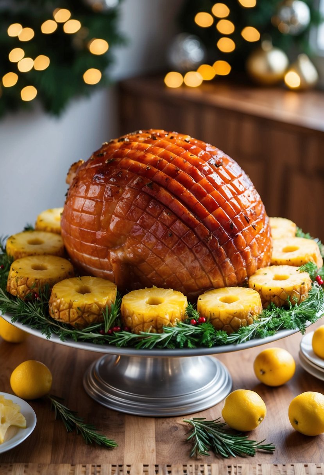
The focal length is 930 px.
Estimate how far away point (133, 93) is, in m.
2.32
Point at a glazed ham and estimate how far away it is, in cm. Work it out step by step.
Pixel: (165, 215)
Opposite edges: (67, 197), (269, 234)
Size in pixels = sqrt((269 - 67)^2 + (234 - 197)^2) = 205 px
Physical size: about 25.3 cm
Distance from the camera = focal length * physical size / size in pixels = 930 * 25.3 / 205 = 114.8 cm
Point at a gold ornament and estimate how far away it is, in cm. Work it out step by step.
Pixel: (267, 64)
Opposite edges: (260, 83), (271, 42)
Size in pixels = sqrt((271 - 260)^2 + (83 - 42)^2) = 42 px
Physical size: about 10.1 cm
Distance from the camera = focal length * physical size / size in pixels = 930 * 10.1 / 42 = 223.6 cm
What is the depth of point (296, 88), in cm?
219.7
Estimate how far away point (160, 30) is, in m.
2.40
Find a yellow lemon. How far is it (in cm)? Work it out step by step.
Pixel: (244, 410)
Opposite edges: (222, 410), (266, 409)
Size in pixels = sqrt((266 - 222)^2 + (410 - 409)^2) = 44 px
Physical size: about 5.1 cm
Distance from the camera = focal length * physical size / size in pixels = 930 * 5.1 / 44 = 107.8 cm
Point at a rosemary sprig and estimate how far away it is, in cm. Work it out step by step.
Pixel: (221, 440)
Opposite edges: (183, 421), (272, 452)
Size in pixels = sqrt((272 - 183)^2 + (452 - 421)^2) = 94 px
Physical size: about 10.8 cm
Distance from the camera = focal length * physical size / size in pixels = 930 * 10.8 / 94 = 106.9 cm
